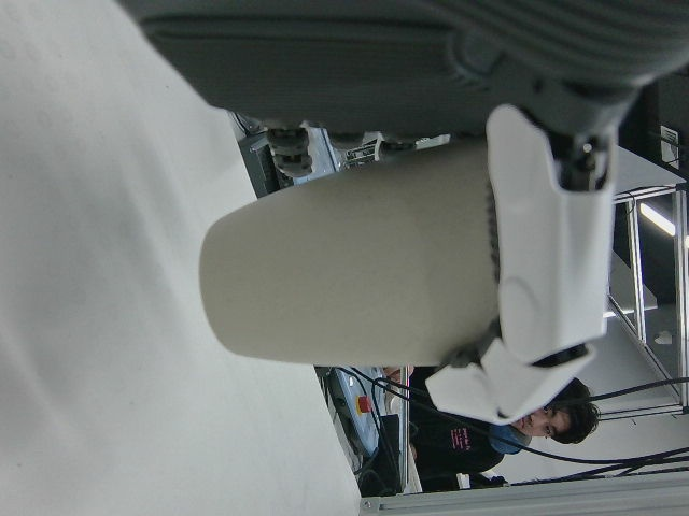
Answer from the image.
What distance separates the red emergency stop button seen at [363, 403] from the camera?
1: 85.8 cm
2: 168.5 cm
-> 1
